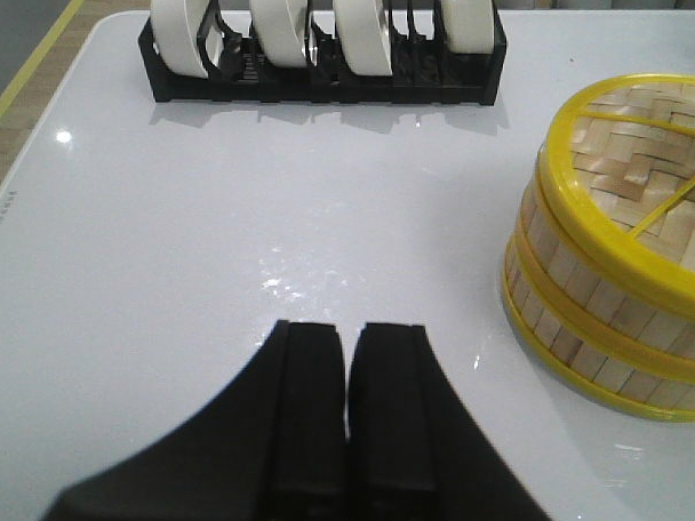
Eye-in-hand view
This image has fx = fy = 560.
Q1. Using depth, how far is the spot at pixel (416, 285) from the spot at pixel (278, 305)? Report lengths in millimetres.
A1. 121 millimetres

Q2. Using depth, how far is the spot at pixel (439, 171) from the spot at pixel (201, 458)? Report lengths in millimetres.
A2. 537 millimetres

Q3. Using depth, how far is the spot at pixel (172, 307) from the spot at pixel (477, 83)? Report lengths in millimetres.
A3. 418 millimetres

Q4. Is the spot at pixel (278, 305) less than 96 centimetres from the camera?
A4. yep

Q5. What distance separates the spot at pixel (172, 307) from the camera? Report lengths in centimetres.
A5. 47.7 centimetres

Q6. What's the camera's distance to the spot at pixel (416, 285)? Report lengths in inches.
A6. 19.3 inches

